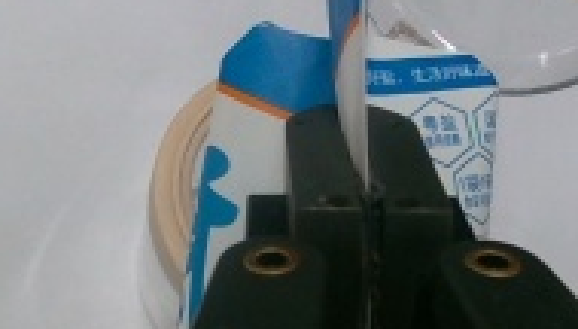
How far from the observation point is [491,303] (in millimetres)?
69

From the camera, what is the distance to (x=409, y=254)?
0.278 feet

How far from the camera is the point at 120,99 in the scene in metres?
0.28

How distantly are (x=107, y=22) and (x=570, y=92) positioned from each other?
0.765ft

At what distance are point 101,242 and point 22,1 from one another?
0.11 m

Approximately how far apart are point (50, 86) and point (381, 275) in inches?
8.65

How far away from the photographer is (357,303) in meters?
0.09

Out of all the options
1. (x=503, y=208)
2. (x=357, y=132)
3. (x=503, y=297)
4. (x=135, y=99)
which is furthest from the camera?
(x=503, y=208)

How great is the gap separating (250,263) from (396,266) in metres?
0.02

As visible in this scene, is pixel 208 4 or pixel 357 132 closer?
pixel 357 132

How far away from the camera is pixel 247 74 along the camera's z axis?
0.14 m

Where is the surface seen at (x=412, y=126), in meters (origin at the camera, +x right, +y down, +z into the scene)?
(0.021, -0.006, 0.112)

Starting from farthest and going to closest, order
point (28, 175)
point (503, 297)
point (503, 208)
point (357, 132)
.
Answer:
1. point (503, 208)
2. point (28, 175)
3. point (357, 132)
4. point (503, 297)

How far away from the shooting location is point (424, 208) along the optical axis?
0.09 m

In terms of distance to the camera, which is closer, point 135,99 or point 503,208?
point 135,99

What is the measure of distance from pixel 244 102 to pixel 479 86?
0.05 m

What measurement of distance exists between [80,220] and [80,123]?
41mm

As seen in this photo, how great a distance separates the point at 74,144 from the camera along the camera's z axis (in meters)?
0.26

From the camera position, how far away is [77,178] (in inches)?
10.19

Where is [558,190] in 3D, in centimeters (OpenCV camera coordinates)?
(13.0, 1.3, 31.6)

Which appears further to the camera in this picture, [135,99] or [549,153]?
[549,153]

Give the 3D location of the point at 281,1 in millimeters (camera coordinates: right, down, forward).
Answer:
(-3, -77, 316)

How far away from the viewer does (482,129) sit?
14.2 centimetres
